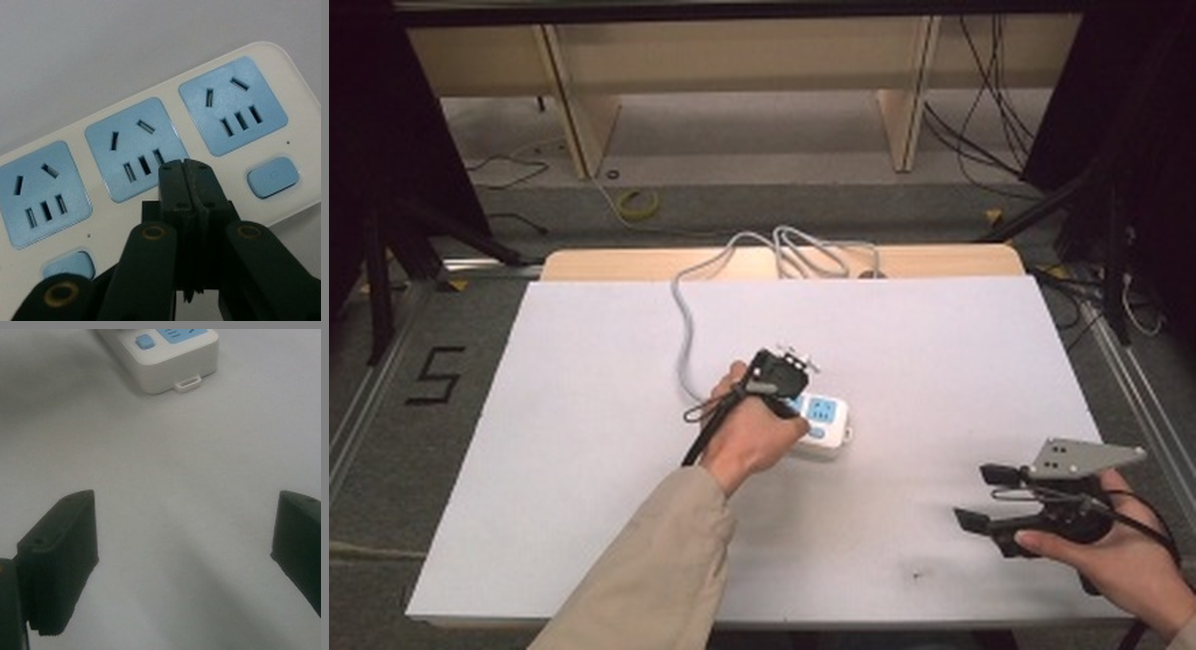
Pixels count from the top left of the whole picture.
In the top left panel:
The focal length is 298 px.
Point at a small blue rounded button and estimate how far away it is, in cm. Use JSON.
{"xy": [273, 177], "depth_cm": 11.4}
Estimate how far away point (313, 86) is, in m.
0.15
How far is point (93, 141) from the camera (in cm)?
12.1
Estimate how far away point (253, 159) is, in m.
0.12
